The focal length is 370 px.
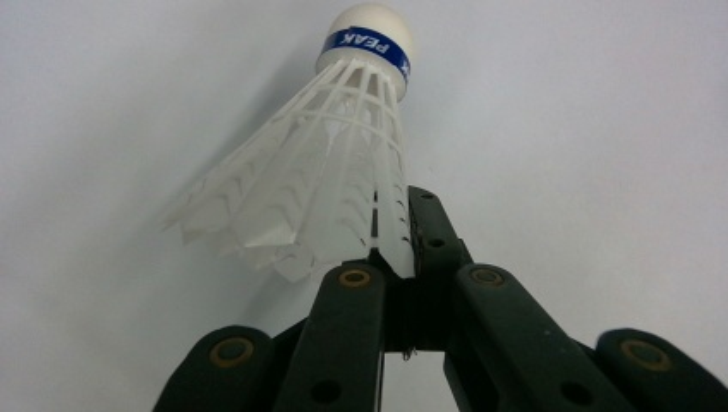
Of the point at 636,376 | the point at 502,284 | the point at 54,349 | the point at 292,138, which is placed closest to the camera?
the point at 636,376

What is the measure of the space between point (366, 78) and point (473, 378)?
0.075m

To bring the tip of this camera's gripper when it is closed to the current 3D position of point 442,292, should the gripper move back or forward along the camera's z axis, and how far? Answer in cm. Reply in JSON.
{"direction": "back", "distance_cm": 3.3}

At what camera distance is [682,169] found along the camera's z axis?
0.563 ft

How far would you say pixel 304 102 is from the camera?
0.314 feet

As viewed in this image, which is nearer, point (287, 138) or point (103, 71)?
point (287, 138)

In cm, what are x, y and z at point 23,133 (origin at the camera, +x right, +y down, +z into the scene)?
(-13.1, -2.8, 14.2)

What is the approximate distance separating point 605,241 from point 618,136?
4.8 centimetres

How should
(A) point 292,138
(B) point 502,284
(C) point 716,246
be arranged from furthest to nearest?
(C) point 716,246 > (A) point 292,138 > (B) point 502,284

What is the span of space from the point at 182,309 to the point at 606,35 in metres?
0.220

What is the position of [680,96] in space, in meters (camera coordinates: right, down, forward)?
(0.147, -0.051, 0.172)

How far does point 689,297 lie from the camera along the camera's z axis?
0.171 meters

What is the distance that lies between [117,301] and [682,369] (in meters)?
0.171

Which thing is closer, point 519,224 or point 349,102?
point 349,102

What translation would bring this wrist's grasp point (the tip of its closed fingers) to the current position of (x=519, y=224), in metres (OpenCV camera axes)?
(0.058, 0.000, 0.050)

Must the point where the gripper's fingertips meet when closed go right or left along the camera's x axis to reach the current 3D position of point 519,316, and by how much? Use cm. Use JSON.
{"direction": "right", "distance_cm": 1.7}

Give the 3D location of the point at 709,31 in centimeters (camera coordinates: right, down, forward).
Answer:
(16.2, -8.2, 17.4)

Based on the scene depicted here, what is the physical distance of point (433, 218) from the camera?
98 millimetres

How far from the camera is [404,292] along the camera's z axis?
0.081m

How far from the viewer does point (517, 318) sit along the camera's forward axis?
0.062 metres

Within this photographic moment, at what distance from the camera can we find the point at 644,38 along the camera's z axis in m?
0.171

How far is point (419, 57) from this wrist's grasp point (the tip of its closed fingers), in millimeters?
86

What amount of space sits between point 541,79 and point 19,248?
0.736 feet

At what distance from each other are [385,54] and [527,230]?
103 millimetres

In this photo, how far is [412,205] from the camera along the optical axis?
0.355 ft

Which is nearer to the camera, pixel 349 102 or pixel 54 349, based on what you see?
pixel 349 102

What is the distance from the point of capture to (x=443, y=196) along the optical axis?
0.160 meters
